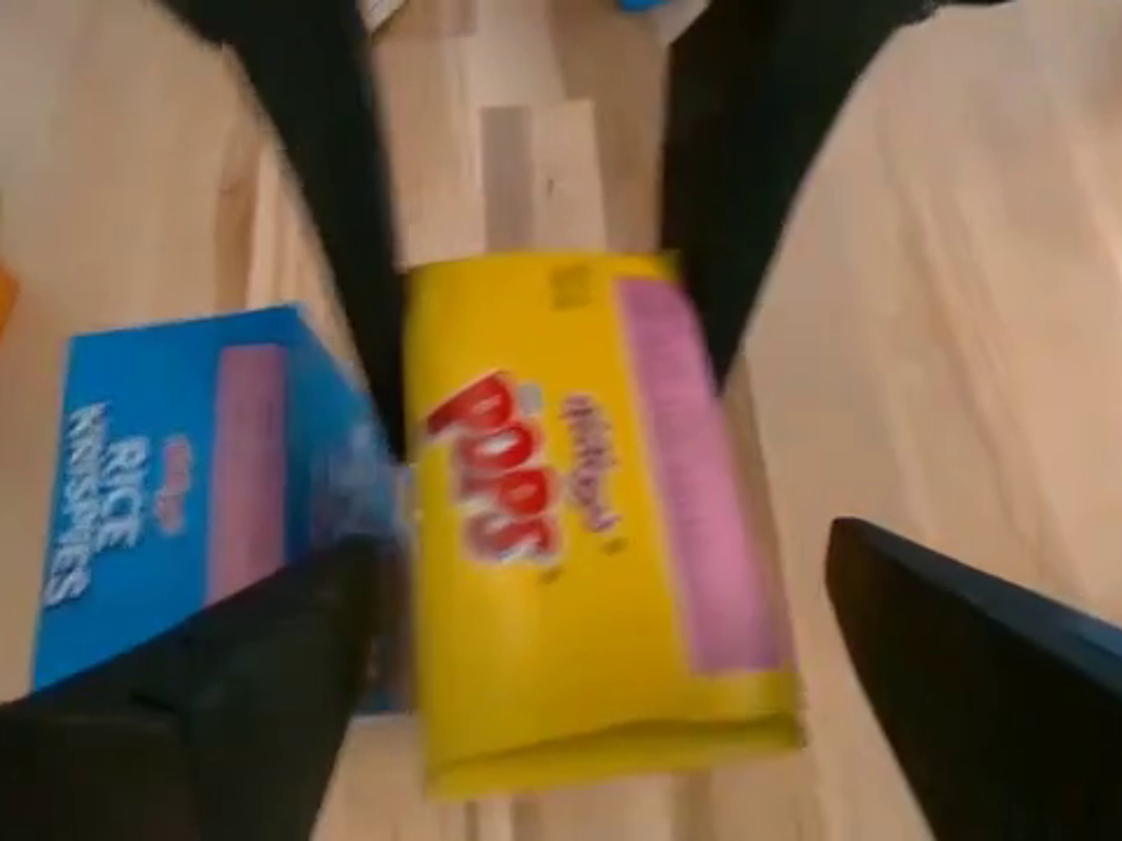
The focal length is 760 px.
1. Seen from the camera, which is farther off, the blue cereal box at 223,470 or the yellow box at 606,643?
the blue cereal box
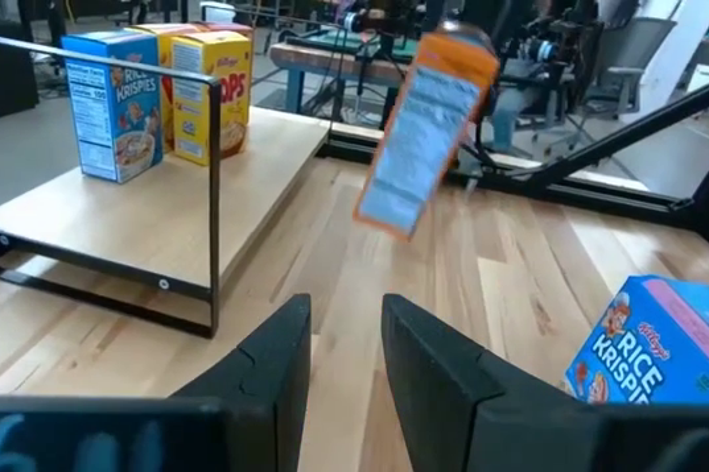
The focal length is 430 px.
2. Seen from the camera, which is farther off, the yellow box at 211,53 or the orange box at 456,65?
the yellow box
